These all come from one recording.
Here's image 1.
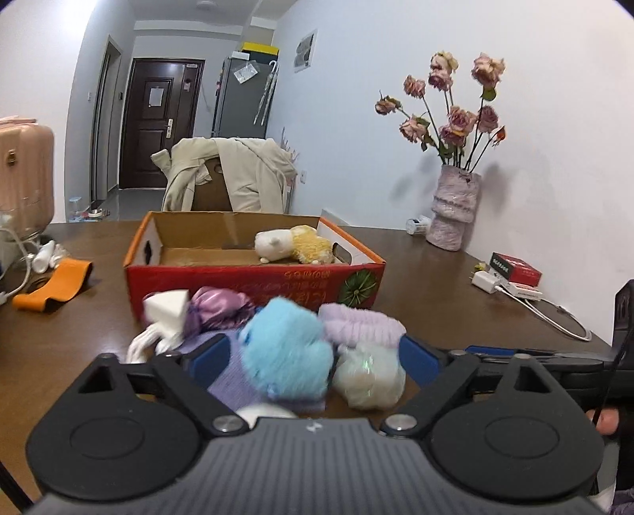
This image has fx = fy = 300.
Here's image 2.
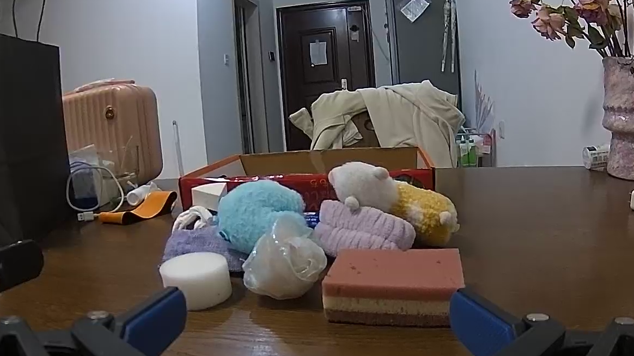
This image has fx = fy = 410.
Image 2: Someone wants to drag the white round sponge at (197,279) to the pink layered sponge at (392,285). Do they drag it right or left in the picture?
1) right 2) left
1)

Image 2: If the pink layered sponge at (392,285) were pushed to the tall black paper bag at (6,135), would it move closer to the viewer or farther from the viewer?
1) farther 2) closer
1)

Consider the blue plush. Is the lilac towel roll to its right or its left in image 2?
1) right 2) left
1)

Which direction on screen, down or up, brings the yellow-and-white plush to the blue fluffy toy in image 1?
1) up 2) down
2)

